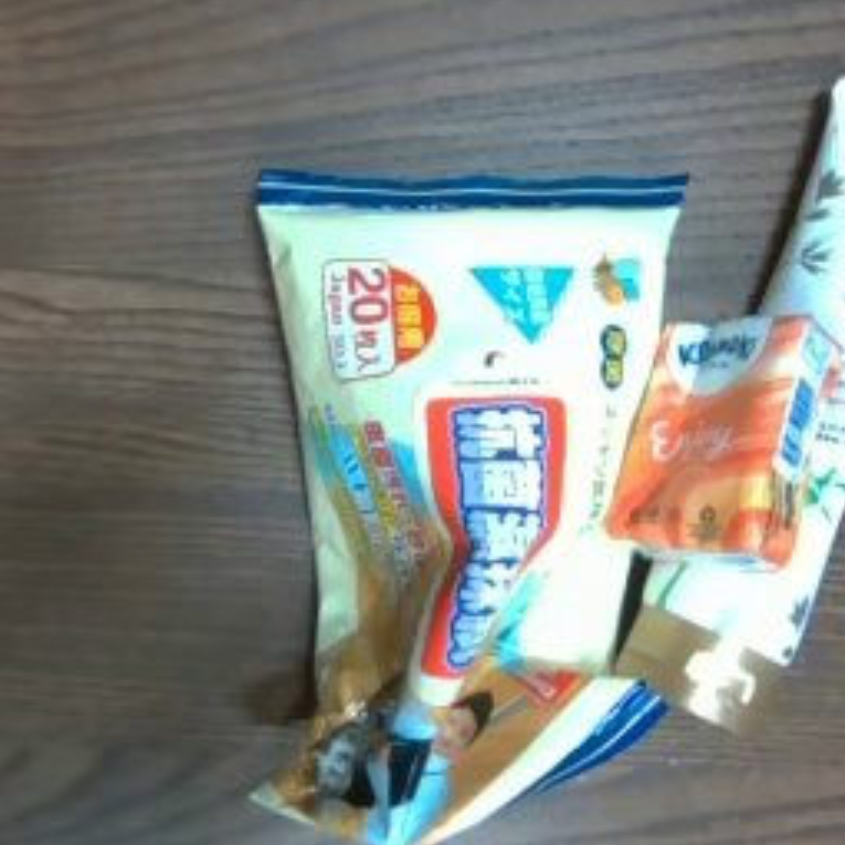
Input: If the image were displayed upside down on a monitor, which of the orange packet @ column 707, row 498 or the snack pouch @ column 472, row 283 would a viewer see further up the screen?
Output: The orange packet
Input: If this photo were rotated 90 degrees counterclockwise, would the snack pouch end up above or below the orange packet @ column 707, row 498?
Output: Below
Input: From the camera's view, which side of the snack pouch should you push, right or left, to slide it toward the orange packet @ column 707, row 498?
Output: Left
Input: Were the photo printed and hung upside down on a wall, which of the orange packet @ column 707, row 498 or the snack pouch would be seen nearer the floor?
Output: The snack pouch
